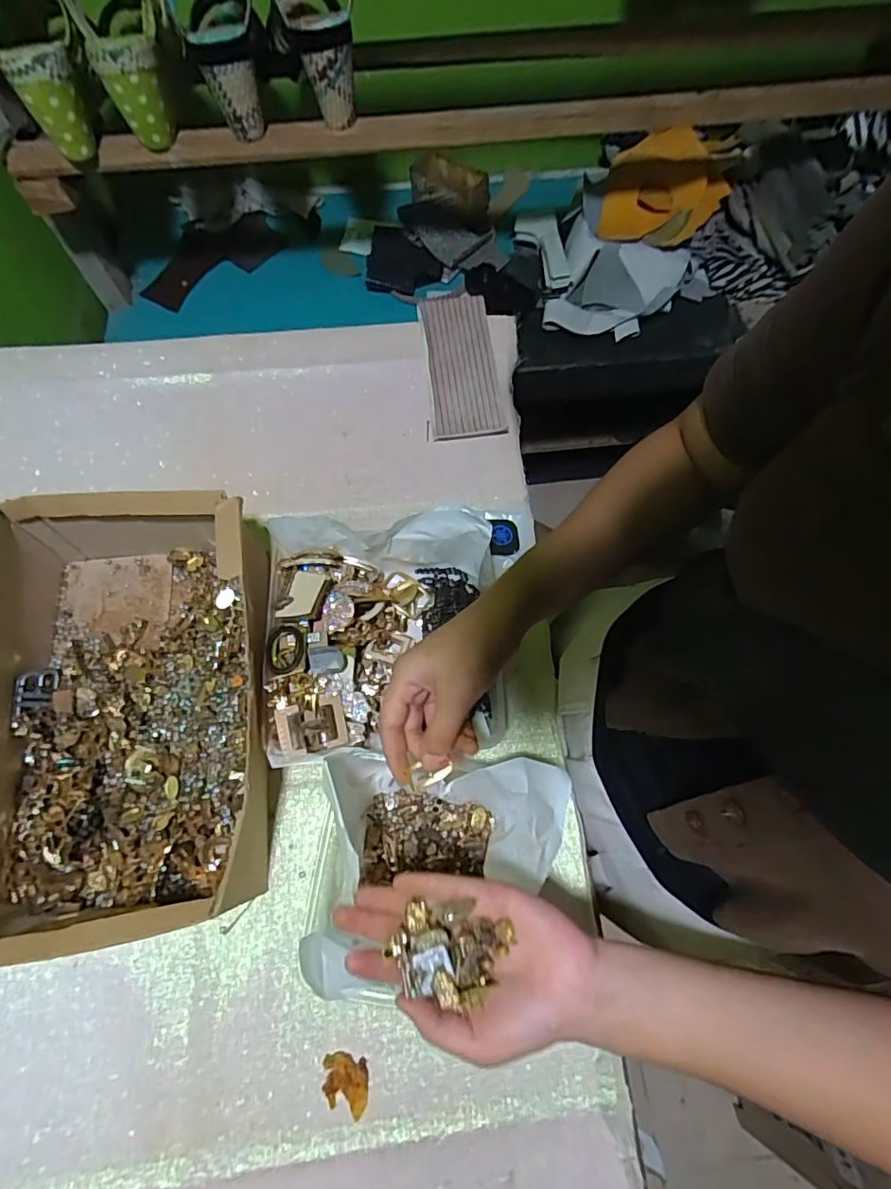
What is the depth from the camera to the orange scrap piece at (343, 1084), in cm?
41.1
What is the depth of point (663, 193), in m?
0.75
